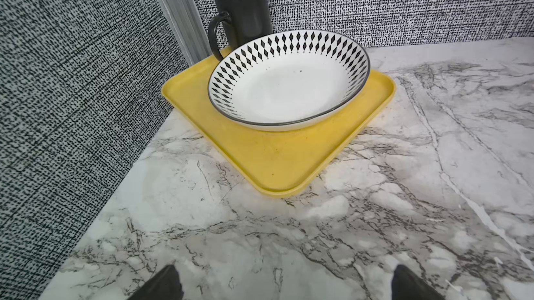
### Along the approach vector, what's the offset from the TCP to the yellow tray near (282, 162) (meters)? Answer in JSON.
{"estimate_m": 0.136}

